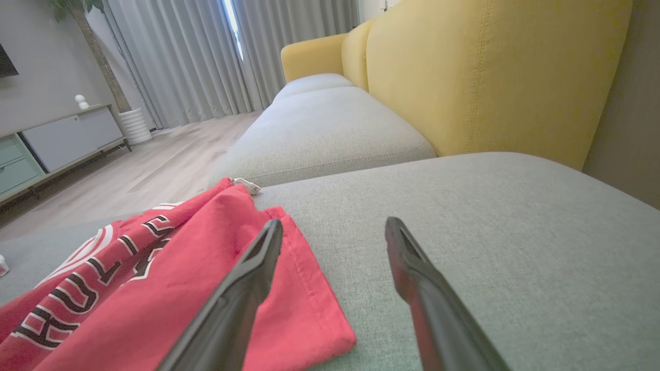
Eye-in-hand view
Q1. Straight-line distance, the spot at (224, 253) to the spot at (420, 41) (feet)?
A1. 2.3

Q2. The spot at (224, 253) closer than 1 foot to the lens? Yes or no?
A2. Yes

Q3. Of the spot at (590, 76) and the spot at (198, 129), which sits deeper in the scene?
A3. spot at (198, 129)

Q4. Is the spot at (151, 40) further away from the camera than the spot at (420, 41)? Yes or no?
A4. Yes

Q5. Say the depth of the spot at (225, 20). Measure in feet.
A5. 9.7

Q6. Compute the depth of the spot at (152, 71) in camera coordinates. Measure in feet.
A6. 10.3

